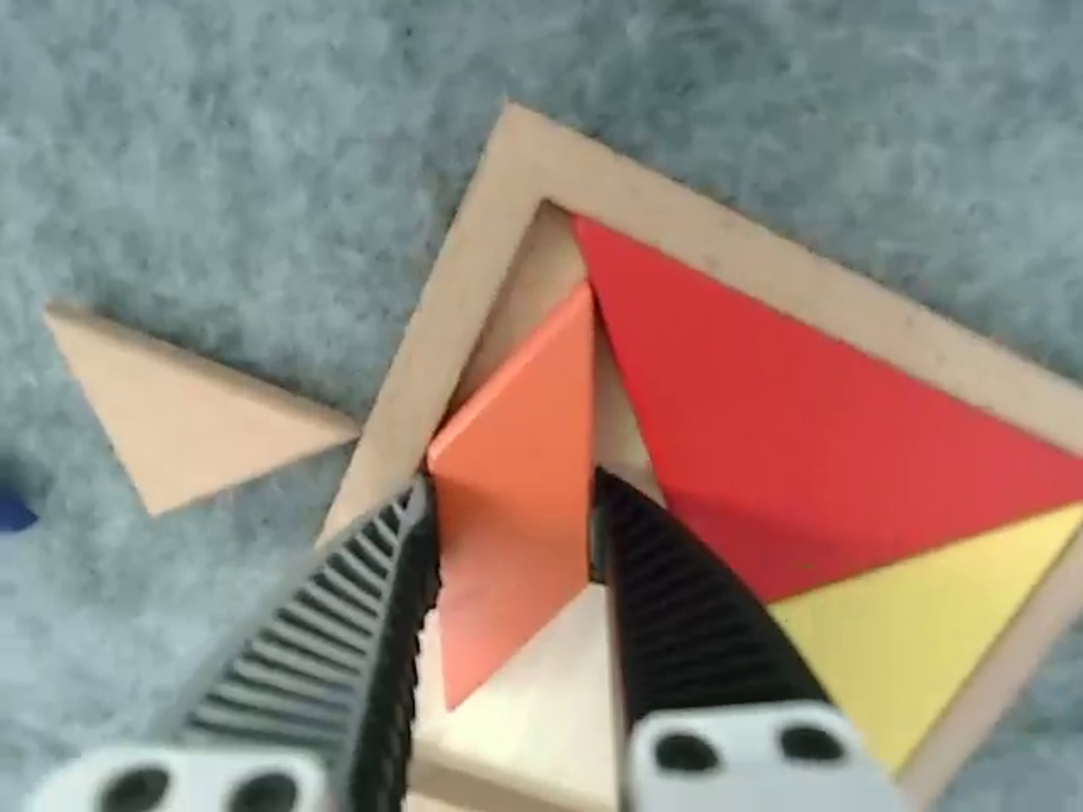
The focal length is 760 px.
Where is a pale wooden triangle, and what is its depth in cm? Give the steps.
Location: (171, 415)
Opposite edges: (147, 510), (207, 359)
Apparent span = sqrt((207 - 147)^2 + (510 - 359)^2) = 162 px
Physical span: about 2.6 cm
Distance from the camera = focal length * physical span / apparent span = 760 * 2.6 / 162 = 12.2 cm
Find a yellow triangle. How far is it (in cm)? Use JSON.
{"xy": [897, 628], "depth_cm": 13.9}
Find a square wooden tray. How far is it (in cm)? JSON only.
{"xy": [454, 312], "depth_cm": 11.7}
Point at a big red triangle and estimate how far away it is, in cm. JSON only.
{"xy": [796, 425], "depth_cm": 12.5}
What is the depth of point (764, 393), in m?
0.123
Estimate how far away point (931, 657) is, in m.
0.141
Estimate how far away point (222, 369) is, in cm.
12.0
